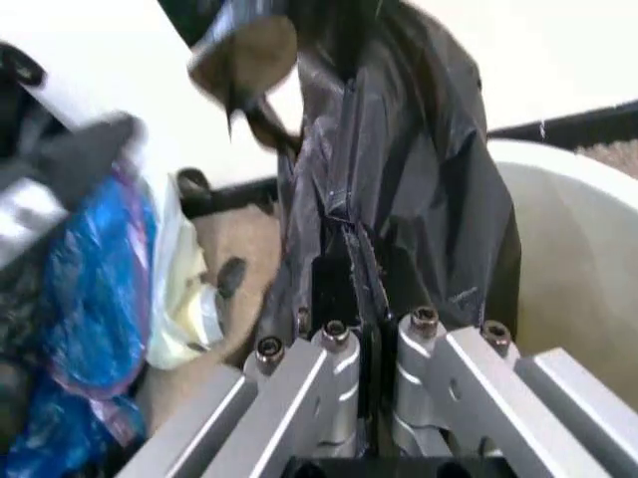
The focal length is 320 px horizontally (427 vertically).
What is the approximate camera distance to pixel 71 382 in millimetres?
486

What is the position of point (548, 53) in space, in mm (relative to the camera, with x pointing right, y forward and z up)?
(265, 367, 161)

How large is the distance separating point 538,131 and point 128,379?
662 mm

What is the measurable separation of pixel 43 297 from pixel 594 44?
73.2cm

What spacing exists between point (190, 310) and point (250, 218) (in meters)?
0.173

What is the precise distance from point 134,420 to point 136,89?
0.402 metres

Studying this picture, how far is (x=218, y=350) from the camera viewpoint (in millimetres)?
551

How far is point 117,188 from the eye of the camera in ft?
1.740

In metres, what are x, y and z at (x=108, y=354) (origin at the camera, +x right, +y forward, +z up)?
(-0.325, 0.500, -0.132)

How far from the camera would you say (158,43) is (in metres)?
0.438

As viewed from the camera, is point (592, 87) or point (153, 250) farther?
point (153, 250)

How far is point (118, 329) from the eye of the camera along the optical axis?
499mm

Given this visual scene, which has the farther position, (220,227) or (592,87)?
(220,227)

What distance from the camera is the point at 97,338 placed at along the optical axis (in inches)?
19.49

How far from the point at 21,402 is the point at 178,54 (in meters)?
0.426

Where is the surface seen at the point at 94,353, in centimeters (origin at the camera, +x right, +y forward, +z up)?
(-34.3, 49.4, -12.9)

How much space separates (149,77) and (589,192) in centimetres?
53.0

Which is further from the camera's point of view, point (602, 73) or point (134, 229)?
point (134, 229)

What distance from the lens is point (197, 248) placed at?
2.024ft

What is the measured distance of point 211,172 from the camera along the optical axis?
62.4 cm

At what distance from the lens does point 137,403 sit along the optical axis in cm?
55.7
